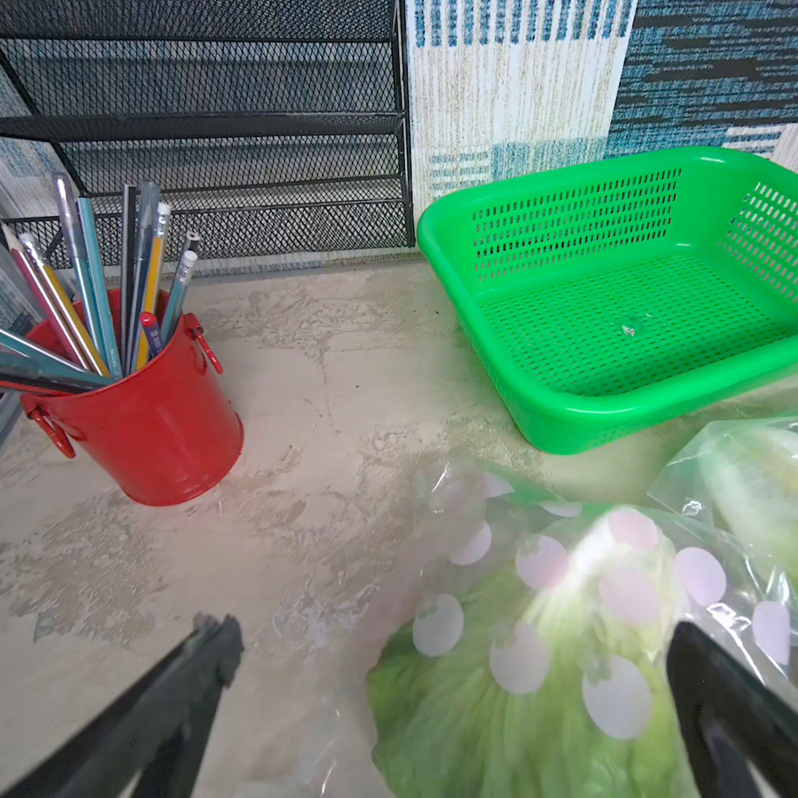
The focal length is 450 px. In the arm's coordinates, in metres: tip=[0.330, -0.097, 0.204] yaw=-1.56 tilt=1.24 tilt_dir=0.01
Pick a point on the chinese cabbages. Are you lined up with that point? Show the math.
Chinese cabbages: pixel (523, 683)
Spot straight below the gripper: (448, 732)
Offset right in the picture: about 0.029 m
Offset up in the picture: about 0.013 m
Picture right, in the arm's axes = (cos(yaw), sin(yaw)) = (cos(-1.56), sin(-1.56)) = (0.011, -1.000)
Picture up, in the arm's axes = (-sin(yaw), cos(yaw)) = (1.000, 0.011)
Move = offset right * picture right + offset up * picture up = 0.029 * (0.011, -1.000) + 0.013 * (1.000, 0.011) = (0.013, -0.029) m
Goal = tip + move = (0.330, -0.097) + (0.013, -0.029) = (0.343, -0.126) m
Distance to move = sqrt(0.013^2 + (-0.029)^2) = 0.032 m
Lined up (within 0.02 m)? 0.032 >= 0.02, so no
